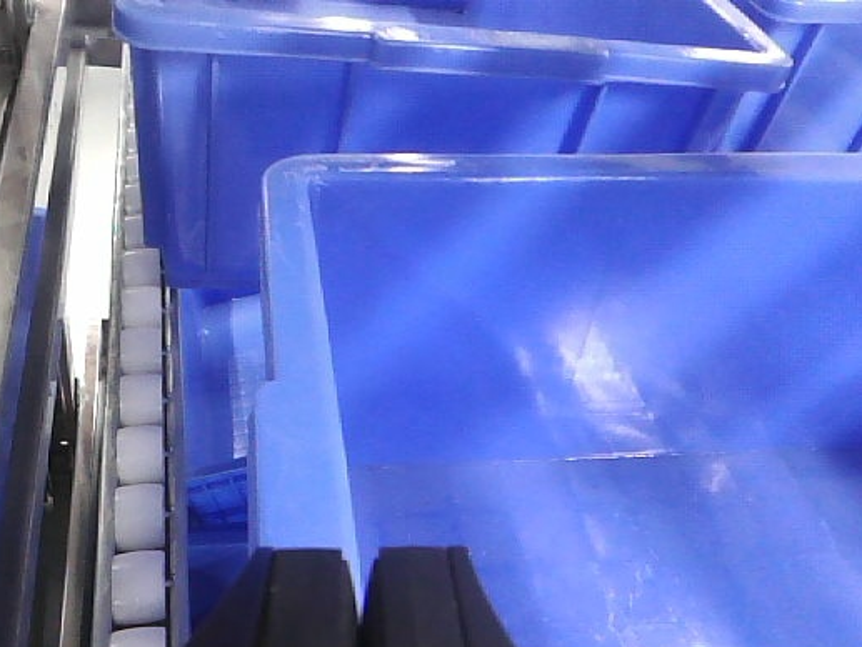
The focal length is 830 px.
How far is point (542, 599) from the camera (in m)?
0.38
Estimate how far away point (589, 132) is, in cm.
45.4
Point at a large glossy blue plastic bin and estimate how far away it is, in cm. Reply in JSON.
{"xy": [249, 84], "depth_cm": 40.2}
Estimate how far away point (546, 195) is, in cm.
32.6
